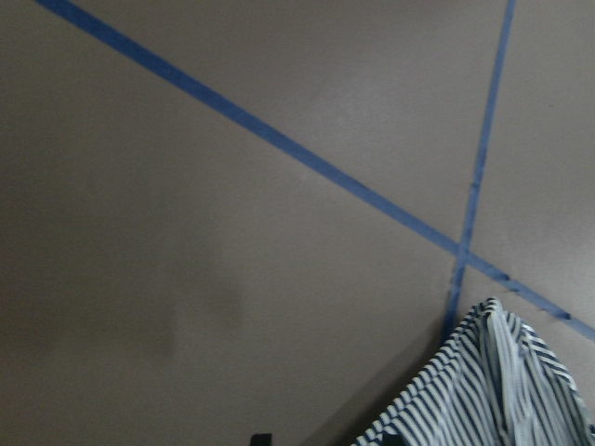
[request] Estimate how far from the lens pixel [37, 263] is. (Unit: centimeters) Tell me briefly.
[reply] Approximately 19 cm.
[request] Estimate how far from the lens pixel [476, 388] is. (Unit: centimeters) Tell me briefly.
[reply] Approximately 28 cm.
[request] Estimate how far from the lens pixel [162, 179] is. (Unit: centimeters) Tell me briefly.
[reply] Approximately 22 cm.
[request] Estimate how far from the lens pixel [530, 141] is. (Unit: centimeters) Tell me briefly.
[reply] Approximately 37 cm.
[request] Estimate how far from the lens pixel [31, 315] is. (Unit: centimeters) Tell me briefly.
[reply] Approximately 18 cm.
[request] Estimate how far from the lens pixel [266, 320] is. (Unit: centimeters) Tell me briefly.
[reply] Approximately 23 cm.
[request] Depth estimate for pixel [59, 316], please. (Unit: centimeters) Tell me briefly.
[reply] About 19 cm from the camera.
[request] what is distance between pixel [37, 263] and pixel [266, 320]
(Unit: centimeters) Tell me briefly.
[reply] Just about 11 cm.
